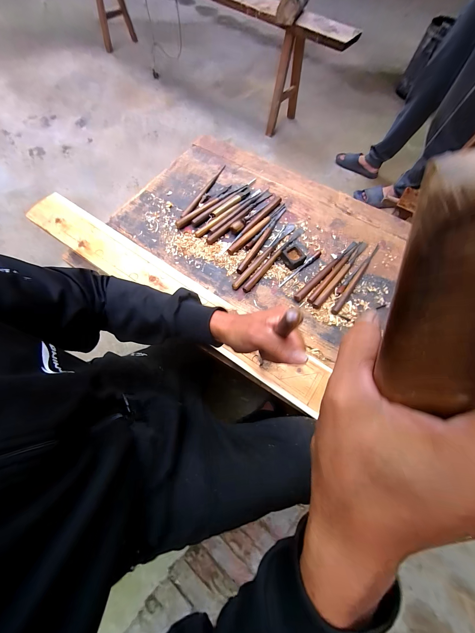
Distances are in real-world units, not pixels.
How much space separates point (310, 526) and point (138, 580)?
917 millimetres

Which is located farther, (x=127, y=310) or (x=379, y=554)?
(x=127, y=310)

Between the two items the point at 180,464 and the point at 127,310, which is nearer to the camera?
the point at 127,310

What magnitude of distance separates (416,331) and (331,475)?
85 mm

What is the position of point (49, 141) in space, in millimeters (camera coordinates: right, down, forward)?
(-1233, -1143, 1470)

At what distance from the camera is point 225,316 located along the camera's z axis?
1.025ft

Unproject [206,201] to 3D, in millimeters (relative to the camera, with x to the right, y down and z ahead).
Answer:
(-89, -326, 639)

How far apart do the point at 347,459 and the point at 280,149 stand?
6.407 ft

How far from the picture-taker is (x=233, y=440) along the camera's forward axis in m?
0.418

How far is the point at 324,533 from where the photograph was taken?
0.395 feet

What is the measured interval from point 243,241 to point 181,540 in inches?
24.42

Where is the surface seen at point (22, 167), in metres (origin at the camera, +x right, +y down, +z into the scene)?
(-1.288, -0.892, 1.343)

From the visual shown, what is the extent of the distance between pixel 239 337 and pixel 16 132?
2284 mm

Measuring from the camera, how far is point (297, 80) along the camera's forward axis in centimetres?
150.2

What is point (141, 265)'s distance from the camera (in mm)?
524

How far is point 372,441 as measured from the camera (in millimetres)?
105

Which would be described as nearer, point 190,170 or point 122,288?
point 122,288

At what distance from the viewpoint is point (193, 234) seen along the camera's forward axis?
59.8 centimetres

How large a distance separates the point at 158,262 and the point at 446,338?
542 millimetres

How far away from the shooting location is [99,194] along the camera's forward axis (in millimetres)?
1270

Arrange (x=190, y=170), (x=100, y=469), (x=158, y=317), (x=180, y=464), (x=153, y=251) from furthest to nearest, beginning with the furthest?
(x=190, y=170) → (x=153, y=251) → (x=180, y=464) → (x=158, y=317) → (x=100, y=469)

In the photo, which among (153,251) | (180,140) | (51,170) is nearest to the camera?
(153,251)

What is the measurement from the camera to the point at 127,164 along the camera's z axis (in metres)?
1.351
